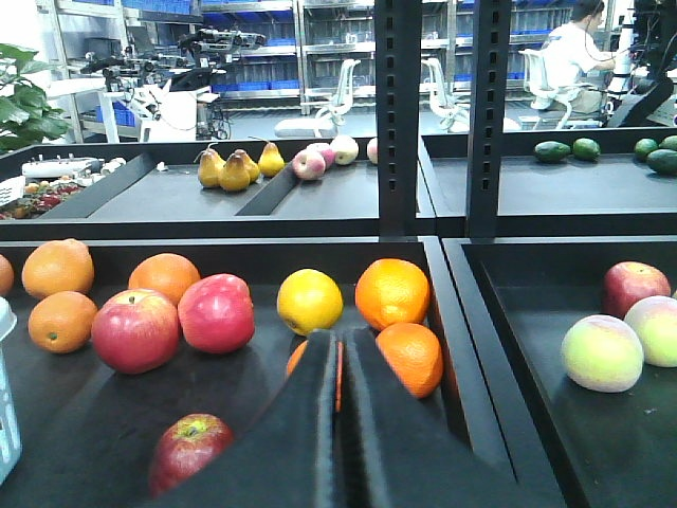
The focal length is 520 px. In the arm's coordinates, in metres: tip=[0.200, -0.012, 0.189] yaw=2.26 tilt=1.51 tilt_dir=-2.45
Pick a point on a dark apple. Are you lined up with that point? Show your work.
Dark apple: at (194, 441)
Where the gripper would land if lowered straight down: below the image
Error right in the image ~ -0.106 m
Error up in the image ~ 0.199 m
Image right, in the arm's axes = (cos(yaw), sin(yaw)) = (cos(2.26), sin(2.26)) = (-0.636, 0.772)
Image up, in the arm's axes = (-sin(yaw), cos(yaw)) = (-0.772, -0.636)
Move = error right * image right + error up * image up = -0.106 * (-0.636, 0.772) + 0.199 * (-0.772, -0.636) = (-0.086, -0.208) m
New position = tip + move = (0.200, -0.012) + (-0.086, -0.208) = (0.114, -0.220) m
Length of the move = sqrt((-0.086)**2 + (-0.208)**2) = 0.225 m
Lined up (within 0.02 m)? 0.225 >= 0.02, so no
